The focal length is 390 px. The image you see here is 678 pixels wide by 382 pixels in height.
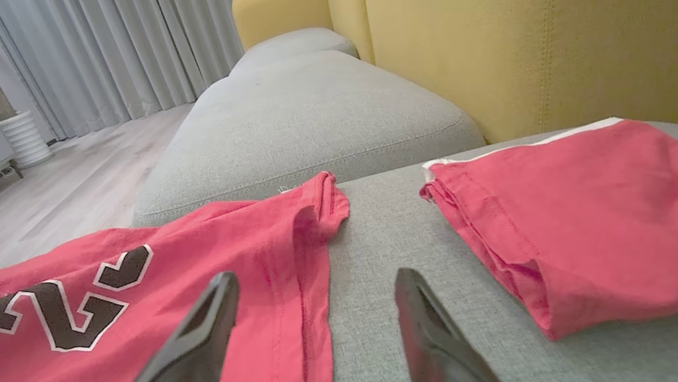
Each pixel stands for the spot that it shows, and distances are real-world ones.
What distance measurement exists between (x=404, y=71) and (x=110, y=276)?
0.956 m

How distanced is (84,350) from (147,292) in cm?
5.3

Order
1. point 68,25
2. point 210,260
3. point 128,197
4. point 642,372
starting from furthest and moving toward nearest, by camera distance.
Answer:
point 68,25 → point 128,197 → point 210,260 → point 642,372

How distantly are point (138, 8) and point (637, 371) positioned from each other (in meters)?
3.842

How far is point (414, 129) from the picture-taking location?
583mm

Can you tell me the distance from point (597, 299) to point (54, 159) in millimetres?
3512

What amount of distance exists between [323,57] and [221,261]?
45.48 inches

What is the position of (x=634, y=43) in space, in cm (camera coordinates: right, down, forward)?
(32.8, -16.3, 47.2)

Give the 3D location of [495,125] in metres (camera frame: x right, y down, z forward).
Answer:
(0.227, -0.094, 0.603)

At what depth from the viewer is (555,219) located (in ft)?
0.635

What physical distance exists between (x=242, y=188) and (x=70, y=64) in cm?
363.2

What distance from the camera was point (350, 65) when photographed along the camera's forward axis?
3.370 feet

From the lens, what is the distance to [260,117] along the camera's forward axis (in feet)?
2.355

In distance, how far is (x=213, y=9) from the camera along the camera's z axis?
10.825 feet

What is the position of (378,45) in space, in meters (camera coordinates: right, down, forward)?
(0.128, -0.485, 1.410)

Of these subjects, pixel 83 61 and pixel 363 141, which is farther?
pixel 83 61

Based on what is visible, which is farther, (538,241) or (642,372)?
(538,241)

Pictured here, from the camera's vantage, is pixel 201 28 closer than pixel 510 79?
No

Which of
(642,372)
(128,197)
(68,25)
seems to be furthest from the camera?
(68,25)

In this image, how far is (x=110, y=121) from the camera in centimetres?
348.7

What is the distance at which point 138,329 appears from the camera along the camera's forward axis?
199 mm

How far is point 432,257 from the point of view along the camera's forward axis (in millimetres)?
236

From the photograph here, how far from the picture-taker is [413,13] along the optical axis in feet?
2.997
